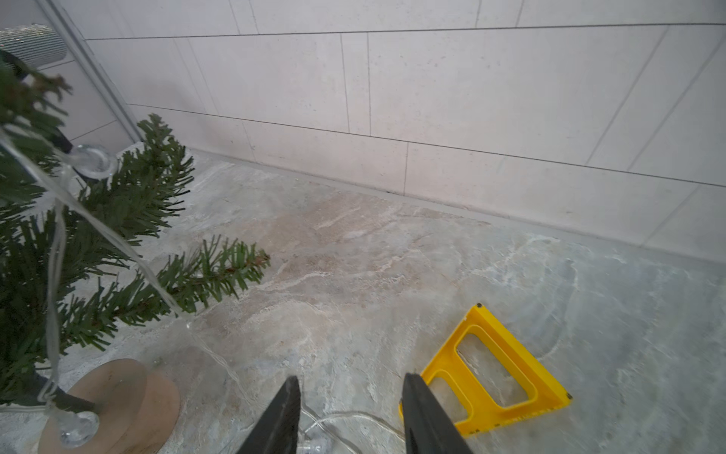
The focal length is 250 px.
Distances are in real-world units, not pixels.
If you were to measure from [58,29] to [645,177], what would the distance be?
1018 mm

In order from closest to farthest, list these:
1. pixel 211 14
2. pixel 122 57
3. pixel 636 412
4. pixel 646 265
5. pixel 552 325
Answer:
1. pixel 636 412
2. pixel 552 325
3. pixel 646 265
4. pixel 211 14
5. pixel 122 57

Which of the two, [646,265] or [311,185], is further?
[311,185]

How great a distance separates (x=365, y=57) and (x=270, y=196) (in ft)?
0.814

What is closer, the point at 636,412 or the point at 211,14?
the point at 636,412

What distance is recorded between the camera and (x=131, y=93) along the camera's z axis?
0.593 metres

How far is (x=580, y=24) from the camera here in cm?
23.1

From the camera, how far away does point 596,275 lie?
286 millimetres

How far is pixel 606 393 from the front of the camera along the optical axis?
214 mm

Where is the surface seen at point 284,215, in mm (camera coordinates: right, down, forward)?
(-109, -38, 411)

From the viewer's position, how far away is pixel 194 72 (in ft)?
1.531

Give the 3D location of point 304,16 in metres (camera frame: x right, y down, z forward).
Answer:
(-0.061, -0.268, 0.327)

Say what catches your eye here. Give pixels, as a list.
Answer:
- string lights (94, 160)

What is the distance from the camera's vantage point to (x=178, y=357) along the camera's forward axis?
27.4cm

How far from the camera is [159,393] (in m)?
0.223

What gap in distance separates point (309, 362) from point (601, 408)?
0.831 ft

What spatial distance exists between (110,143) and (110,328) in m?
0.763

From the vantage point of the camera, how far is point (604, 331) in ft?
0.811
